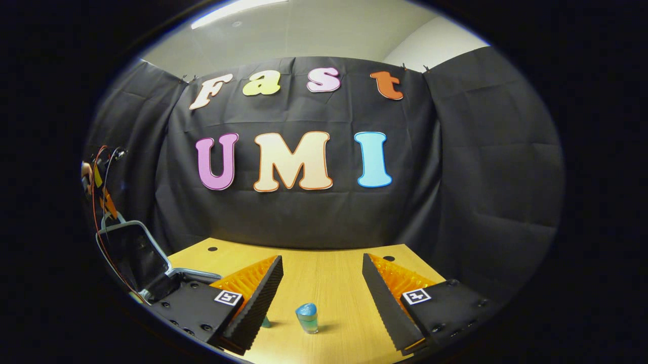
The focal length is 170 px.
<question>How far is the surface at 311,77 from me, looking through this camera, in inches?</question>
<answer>Roughly 31.6 inches.</answer>
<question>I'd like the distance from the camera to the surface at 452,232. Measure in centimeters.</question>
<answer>The camera is 67.1 centimeters from the surface at 452,232.</answer>
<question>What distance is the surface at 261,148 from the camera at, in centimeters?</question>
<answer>Maybe 75.0 centimeters.</answer>
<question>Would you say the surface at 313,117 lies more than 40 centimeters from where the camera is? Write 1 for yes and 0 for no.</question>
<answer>1</answer>
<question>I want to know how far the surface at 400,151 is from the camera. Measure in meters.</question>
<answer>It's roughly 0.778 meters from the lens.</answer>
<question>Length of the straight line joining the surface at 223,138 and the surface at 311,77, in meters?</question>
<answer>roughly 0.667 meters</answer>
